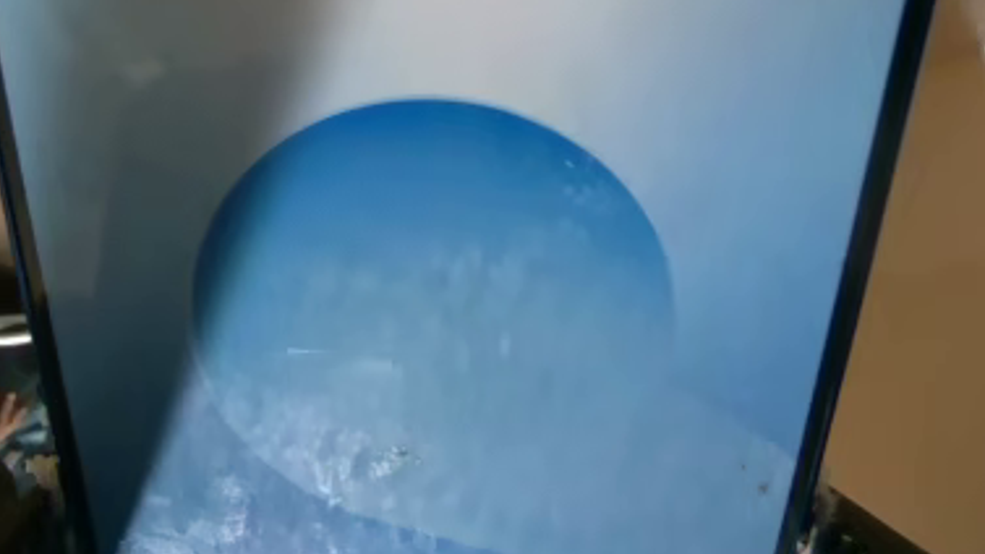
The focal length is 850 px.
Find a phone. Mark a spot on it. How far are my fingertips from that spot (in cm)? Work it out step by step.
Where the fingertips would meet: pixel (432, 526), depth: about 9.5 cm
Phone: pixel (448, 24), depth: about 6.5 cm
Forward = object depth - fingertip depth = 6.5 - 9.5 = -3.0 cm
Right of the fingertips: about 0.2 cm
Down from the fingertips: about -4.9 cm
Distance = sqrt(forward^2 + right^2 + down^2) = sqrt((-3.0)^2 + 0.2^2 + (-4.9)^2) = 5.7 cm
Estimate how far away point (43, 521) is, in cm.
8.5
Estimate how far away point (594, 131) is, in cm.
6.8
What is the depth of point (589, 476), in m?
0.08
